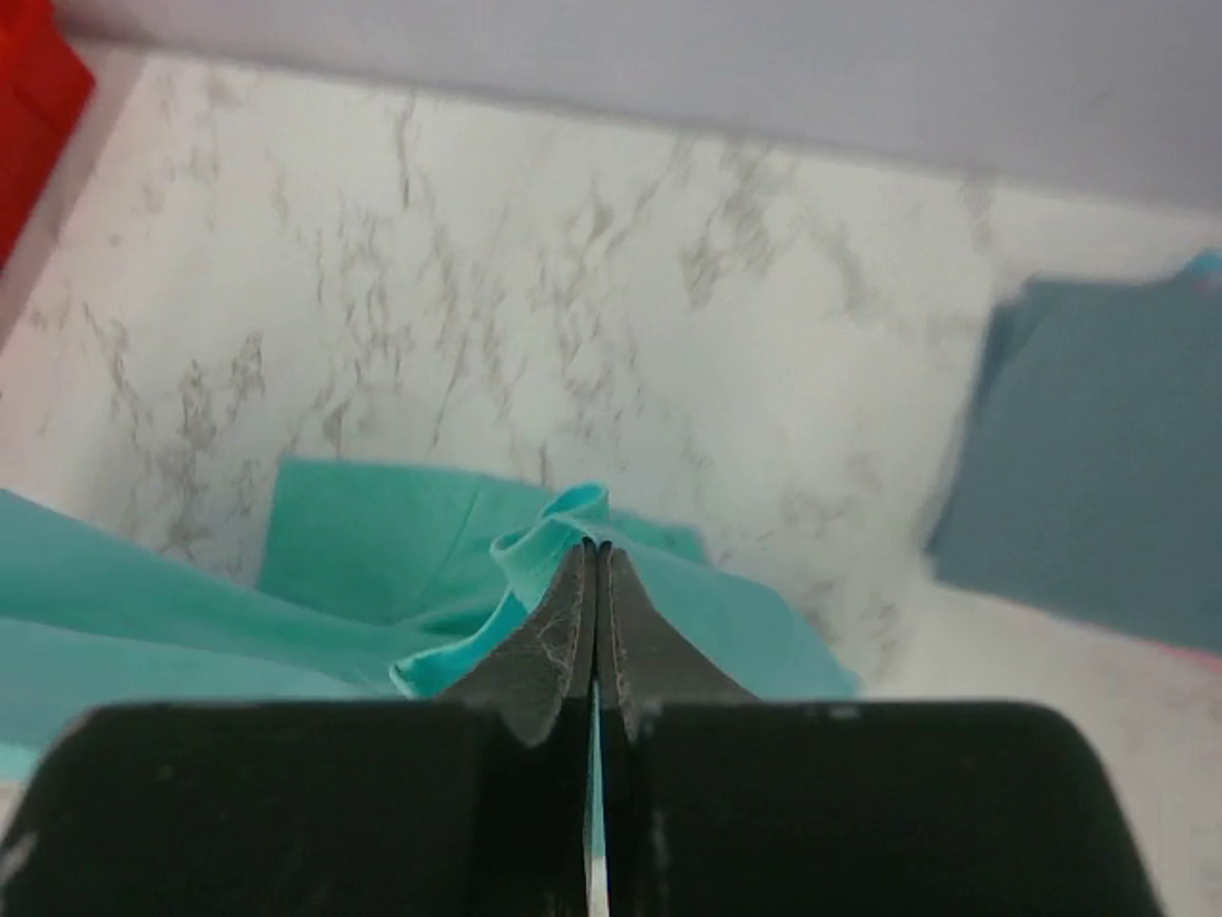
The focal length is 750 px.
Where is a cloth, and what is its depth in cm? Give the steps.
Location: (1083, 507)
Opposite edges: (1075, 283), (1075, 619)
Size in pixels = 619 - 283 = 336 px
Real size: about 18.8 cm
Depth = focal length * real size / size in pixels = 750 * 18.8 / 336 = 42.0 cm
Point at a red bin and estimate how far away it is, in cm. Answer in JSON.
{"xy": [44, 77], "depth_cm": 55.7}
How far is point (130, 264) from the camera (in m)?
0.559
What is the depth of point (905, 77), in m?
0.454
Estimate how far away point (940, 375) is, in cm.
48.2
